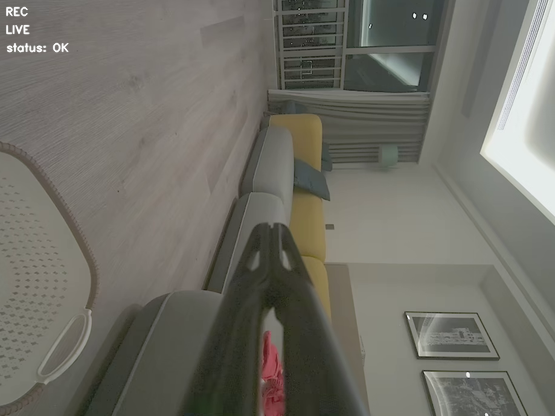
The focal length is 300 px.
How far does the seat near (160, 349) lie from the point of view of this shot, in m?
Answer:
Roughly 0.69 meters.
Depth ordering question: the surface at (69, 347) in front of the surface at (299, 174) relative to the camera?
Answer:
Yes.
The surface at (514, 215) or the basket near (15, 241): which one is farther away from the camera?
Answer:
The surface at (514, 215).
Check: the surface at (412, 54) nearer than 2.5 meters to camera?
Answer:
No.
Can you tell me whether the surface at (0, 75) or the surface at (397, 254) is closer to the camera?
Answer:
The surface at (0, 75).
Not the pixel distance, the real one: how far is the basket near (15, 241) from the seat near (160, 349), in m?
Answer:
Roughly 0.39 meters.
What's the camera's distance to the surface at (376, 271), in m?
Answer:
Roughly 2.98 meters.
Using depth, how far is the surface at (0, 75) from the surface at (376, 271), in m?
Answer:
Roughly 3.03 meters.
